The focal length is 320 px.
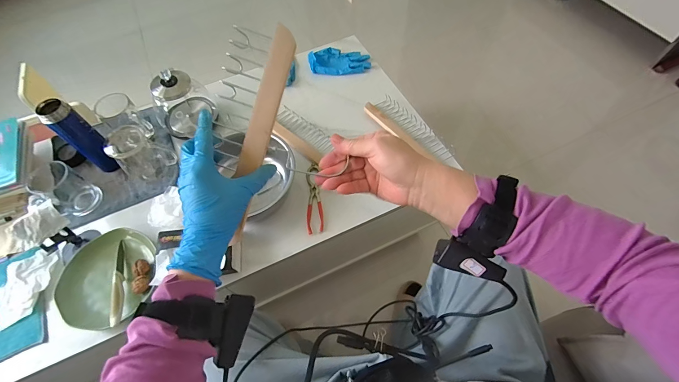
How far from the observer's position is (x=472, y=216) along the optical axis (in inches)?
12.67

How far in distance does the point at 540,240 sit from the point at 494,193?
0.198 feet

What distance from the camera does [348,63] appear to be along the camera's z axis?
0.928 metres

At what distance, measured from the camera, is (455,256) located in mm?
339

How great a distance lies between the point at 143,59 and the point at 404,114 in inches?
61.54

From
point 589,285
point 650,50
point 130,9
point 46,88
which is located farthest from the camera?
point 130,9

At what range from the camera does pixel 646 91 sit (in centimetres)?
131.1

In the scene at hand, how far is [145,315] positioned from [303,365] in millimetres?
303

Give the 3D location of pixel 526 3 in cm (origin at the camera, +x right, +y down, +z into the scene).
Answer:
(93.0, -92.8, 157.2)

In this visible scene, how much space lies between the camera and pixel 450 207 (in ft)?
1.101

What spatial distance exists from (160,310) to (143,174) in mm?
617

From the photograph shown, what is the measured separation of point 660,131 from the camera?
4.462ft

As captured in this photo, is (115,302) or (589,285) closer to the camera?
(589,285)

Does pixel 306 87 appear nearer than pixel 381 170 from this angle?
No

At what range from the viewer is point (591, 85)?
1389 millimetres

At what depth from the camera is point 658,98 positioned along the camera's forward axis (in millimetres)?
1318

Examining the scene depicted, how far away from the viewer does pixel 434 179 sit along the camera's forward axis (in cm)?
33.2

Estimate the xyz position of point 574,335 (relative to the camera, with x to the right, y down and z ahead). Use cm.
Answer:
(40.9, 25.1, 55.1)

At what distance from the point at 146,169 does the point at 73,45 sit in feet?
5.563

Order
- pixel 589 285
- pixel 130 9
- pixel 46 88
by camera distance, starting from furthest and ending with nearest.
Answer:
pixel 130 9, pixel 46 88, pixel 589 285

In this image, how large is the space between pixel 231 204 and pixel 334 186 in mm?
115

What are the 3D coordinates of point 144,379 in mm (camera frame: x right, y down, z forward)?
(-150, 146, 245)

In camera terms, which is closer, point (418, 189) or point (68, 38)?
point (418, 189)
